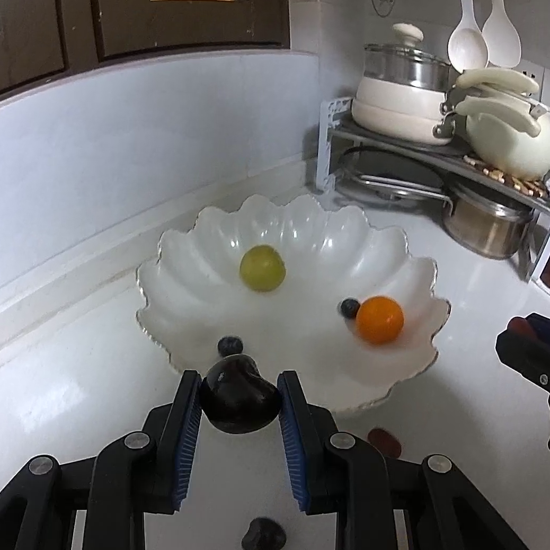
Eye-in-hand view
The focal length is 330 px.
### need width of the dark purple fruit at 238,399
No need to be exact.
Close to 2cm.

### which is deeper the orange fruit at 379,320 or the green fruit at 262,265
The green fruit is the farther one.

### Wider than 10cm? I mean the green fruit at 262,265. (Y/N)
N.

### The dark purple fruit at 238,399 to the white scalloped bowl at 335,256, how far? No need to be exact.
They're about 30cm apart.

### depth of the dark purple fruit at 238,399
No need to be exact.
I'd say 10cm.

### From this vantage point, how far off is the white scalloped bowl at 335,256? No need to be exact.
Roughly 37cm from the viewpoint.

